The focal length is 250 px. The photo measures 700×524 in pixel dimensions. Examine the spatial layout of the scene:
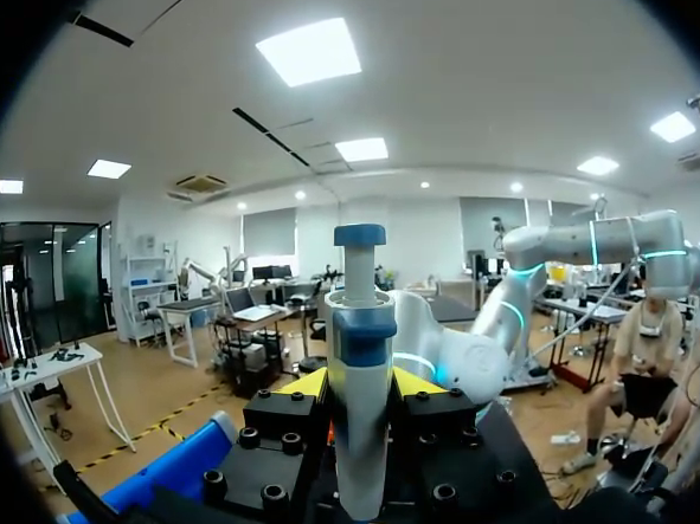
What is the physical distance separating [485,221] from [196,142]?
5.39 meters

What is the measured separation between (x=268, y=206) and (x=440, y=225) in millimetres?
3798

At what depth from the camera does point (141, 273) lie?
131.92 inches

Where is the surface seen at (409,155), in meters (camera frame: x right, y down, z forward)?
(0.811, -1.495, 3.220)

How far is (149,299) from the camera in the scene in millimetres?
3355

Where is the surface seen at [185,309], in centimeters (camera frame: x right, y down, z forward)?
(-196.6, 53.3, 249.3)

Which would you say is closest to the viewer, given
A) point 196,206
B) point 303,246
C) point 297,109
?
point 297,109

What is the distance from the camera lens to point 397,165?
11.815ft

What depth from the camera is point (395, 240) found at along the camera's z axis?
522.6 cm

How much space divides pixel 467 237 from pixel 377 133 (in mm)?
3377

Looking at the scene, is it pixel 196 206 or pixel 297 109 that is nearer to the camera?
pixel 297 109

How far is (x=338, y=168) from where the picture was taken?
3.74 meters

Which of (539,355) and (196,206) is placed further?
(196,206)

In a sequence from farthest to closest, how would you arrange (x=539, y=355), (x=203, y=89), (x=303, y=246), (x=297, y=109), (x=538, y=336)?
(x=303, y=246), (x=538, y=336), (x=539, y=355), (x=297, y=109), (x=203, y=89)

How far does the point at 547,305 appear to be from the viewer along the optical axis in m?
1.95

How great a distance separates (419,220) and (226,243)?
4619mm

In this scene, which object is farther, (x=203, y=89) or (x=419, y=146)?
(x=419, y=146)

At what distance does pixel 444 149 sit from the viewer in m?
2.92

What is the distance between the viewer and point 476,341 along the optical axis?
288 mm

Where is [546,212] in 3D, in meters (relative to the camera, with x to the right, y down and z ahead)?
(4.599, -1.254, 4.514)

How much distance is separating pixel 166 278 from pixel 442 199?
19.166 feet

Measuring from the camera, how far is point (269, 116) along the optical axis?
204.2 centimetres

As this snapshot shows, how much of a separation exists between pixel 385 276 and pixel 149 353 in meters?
4.10
